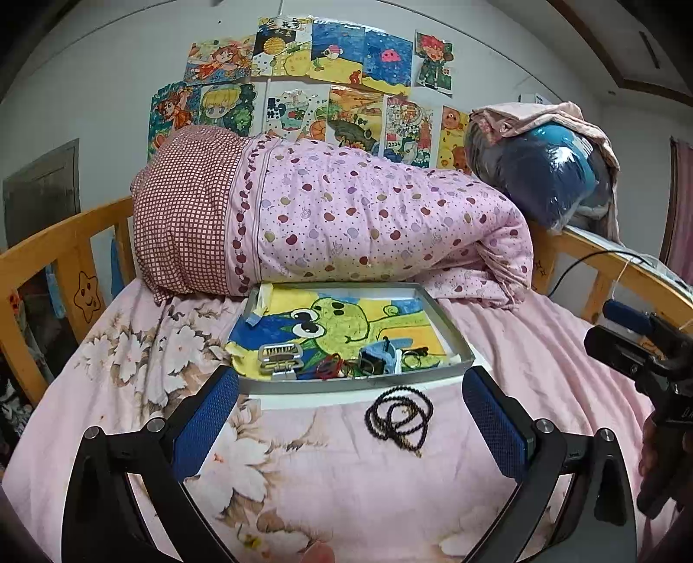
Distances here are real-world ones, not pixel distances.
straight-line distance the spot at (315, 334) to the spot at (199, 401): 36.5 cm
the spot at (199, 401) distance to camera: 7.7 cm
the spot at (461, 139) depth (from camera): 118.2 cm
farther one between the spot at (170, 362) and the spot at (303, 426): the spot at (170, 362)
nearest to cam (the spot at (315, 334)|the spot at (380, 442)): the spot at (380, 442)
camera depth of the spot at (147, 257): 41.2 cm
